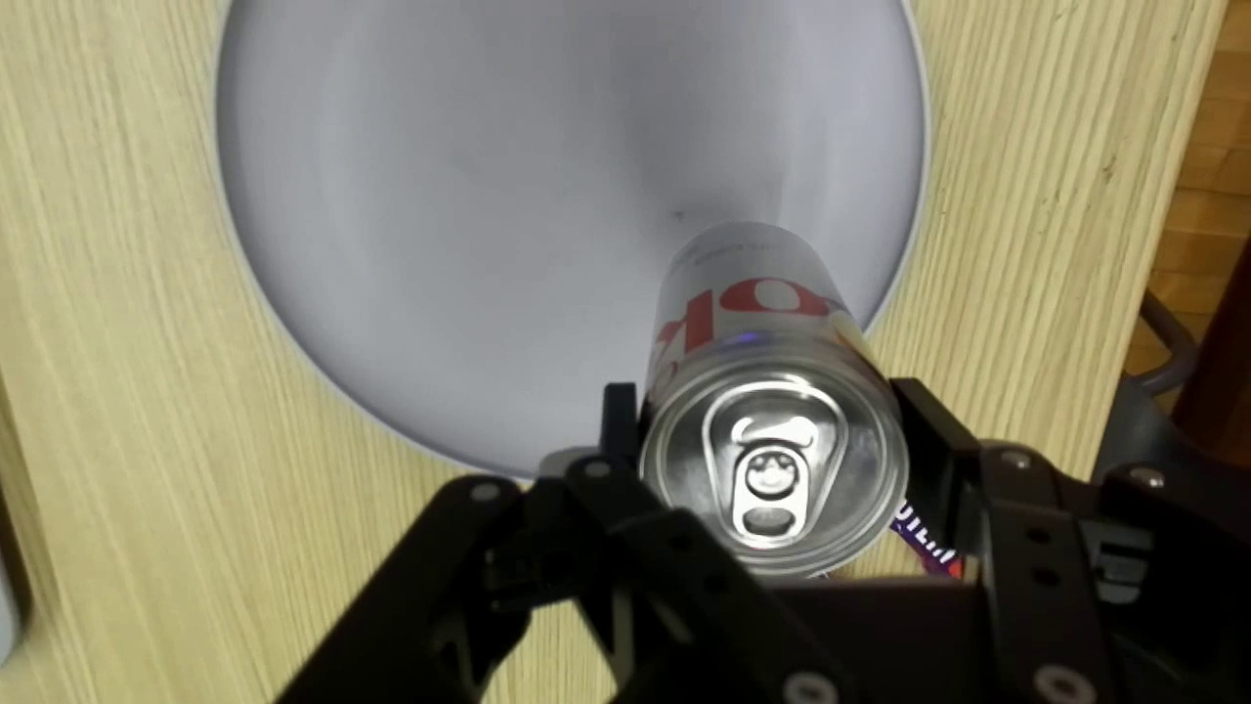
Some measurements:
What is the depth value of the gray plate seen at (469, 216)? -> 28.6 cm
